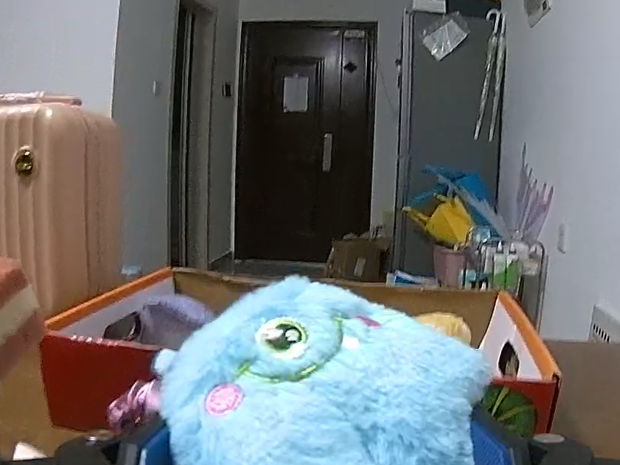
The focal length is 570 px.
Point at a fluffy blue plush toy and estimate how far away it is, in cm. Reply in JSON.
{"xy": [324, 412], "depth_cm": 11.7}
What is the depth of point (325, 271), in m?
4.424
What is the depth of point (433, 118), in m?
2.928
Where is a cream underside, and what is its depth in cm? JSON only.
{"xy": [9, 328], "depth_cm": 16.5}
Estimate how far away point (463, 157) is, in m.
2.959
